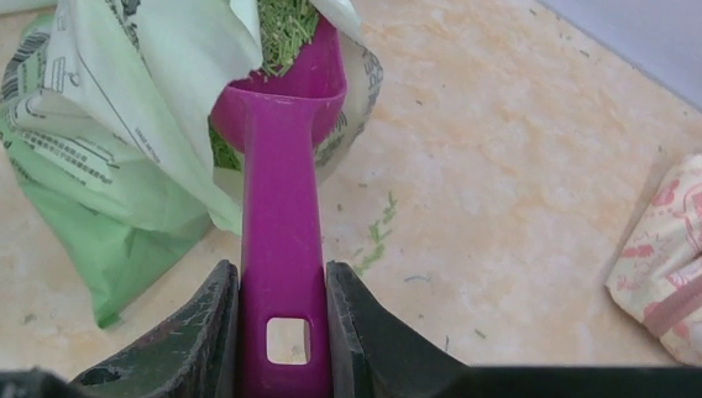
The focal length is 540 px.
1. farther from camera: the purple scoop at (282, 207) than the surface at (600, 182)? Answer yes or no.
no
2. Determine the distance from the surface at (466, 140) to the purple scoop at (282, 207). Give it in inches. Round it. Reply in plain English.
Somewhere around 13 inches.
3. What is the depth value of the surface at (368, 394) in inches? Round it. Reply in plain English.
Looks like 3 inches.
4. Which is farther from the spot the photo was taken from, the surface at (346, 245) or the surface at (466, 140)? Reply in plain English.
The surface at (466, 140) sits farther back.
